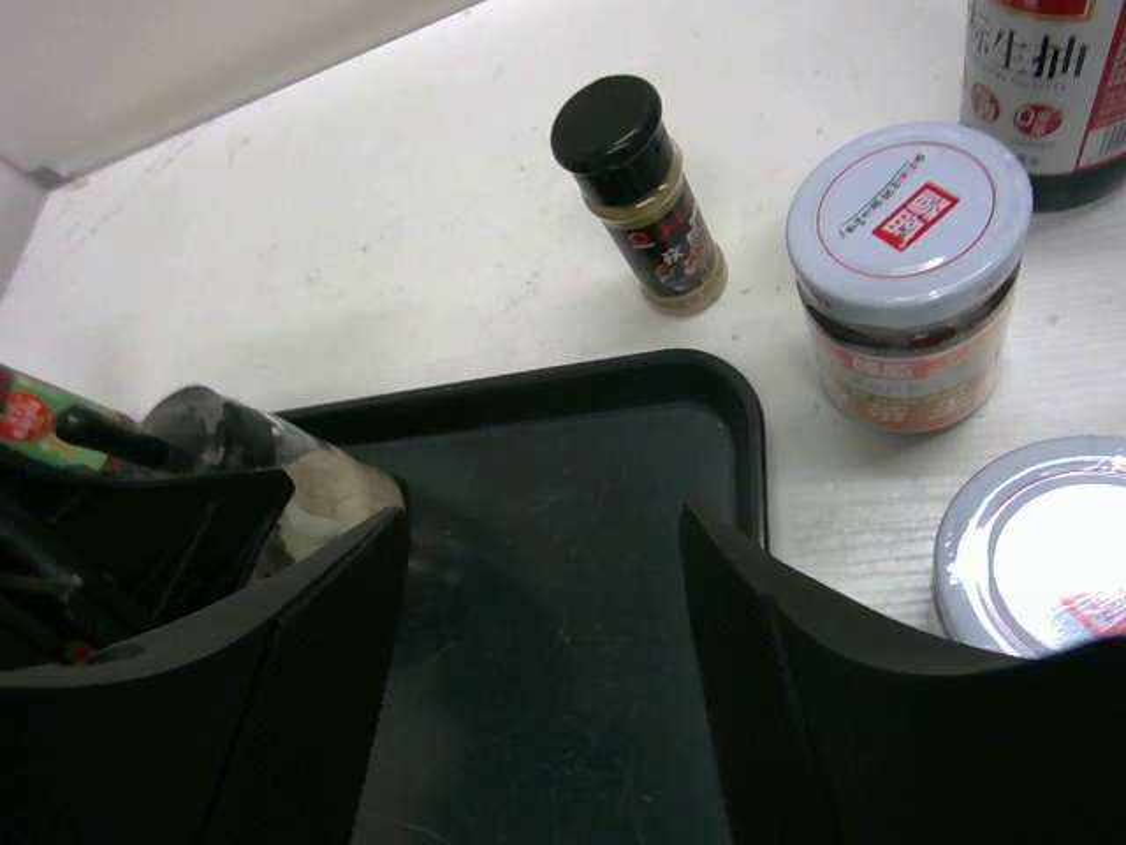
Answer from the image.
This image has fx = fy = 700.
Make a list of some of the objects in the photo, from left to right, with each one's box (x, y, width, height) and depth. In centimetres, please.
black tray: [287, 352, 480, 493]; 27.8 cm
small spice bottle: [551, 76, 176, 239]; 23.5 cm
small spice bottle: [786, 123, 247, 310]; 18.4 cm
soy sauce bottle: [962, 0, 164, 211]; 21.3 cm

